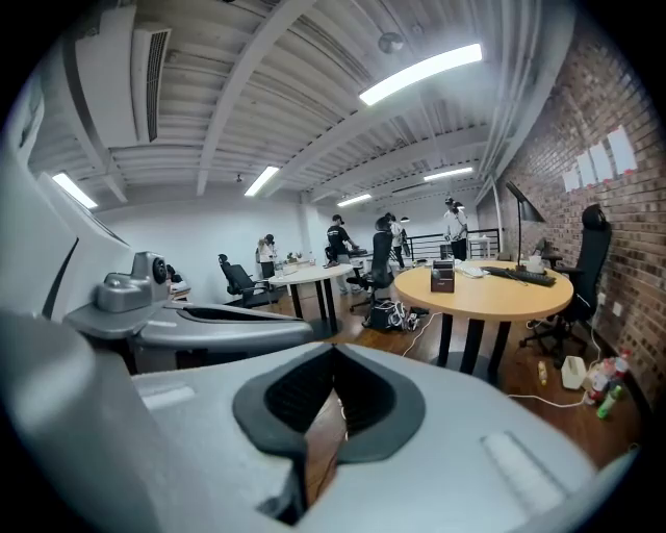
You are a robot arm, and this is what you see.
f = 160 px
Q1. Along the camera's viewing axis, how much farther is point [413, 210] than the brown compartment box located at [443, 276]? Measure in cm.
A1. 417 centimeters

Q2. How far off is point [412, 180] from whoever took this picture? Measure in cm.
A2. 441 centimeters

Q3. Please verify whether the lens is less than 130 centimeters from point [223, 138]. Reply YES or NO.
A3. NO

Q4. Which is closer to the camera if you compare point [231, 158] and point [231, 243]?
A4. point [231, 158]

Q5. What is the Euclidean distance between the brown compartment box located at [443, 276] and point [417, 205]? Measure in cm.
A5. 507 centimeters

